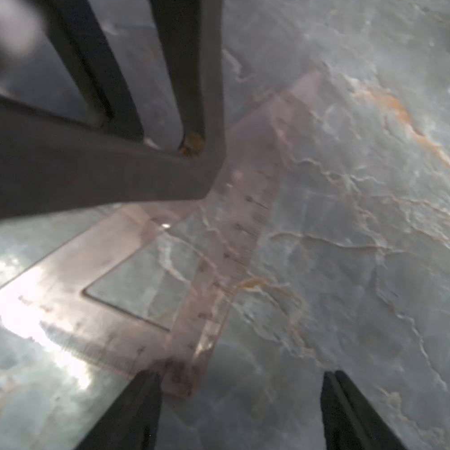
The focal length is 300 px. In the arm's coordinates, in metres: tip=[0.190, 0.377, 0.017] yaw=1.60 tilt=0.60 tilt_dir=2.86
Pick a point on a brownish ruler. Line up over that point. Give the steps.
Brownish ruler: at (43, 307)
Going straight down, the gripper lands at: (234, 385)
Error right in the image ≈ -0.060 m
Error up in the image ≈ 0.025 m
Image right, in the arm's axes = (cos(yaw), sin(yaw)) = (cos(1.60), sin(1.60)) = (-0.029, 1.000)
Image up, in the arm's axes = (-sin(yaw), cos(yaw)) = (-1.000, -0.029)
Move = error right · image right + error up · image up = -0.060 · (-0.029, 1.000) + 0.025 · (-1.000, -0.029) = (-0.023, -0.061) m
New position = tip + move = (0.190, 0.377) + (-0.023, -0.061) = (0.167, 0.316) m
Length of the move = √((-0.023)² + (-0.061)²) = 0.065 m
Lined up before moving (within 0.02 m)? 0.065 ≥ 0.02, so no
